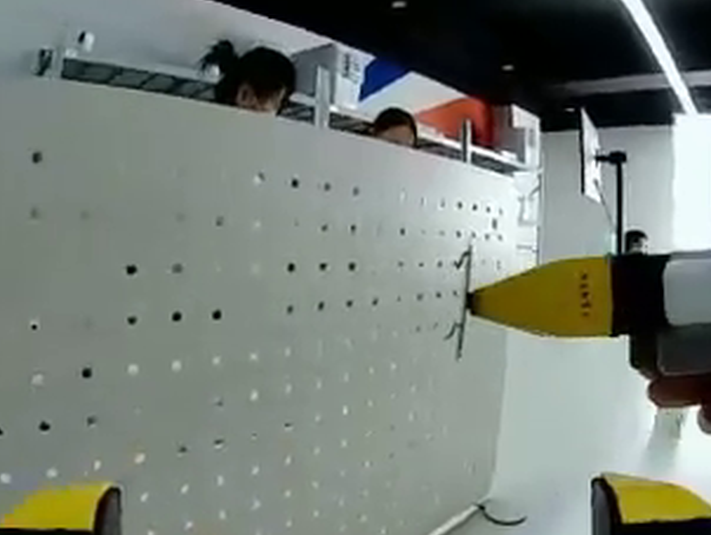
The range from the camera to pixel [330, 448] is 34 centimeters.
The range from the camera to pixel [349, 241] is 34 centimeters.
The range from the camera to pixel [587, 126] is 191 centimeters.
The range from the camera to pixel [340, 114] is 290 centimeters.
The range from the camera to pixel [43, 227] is 20 centimeters.
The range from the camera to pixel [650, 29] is 273 centimeters.
